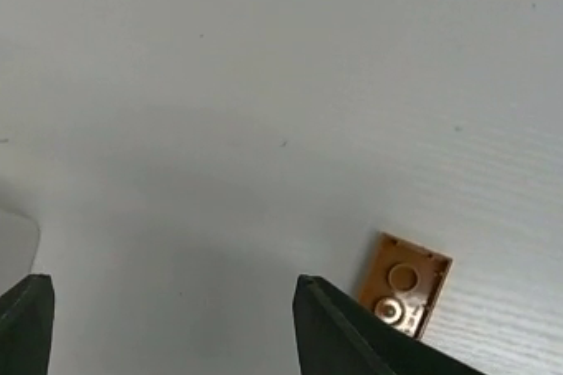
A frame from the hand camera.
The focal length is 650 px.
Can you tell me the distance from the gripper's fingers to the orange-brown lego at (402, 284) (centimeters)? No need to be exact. 17 centimeters
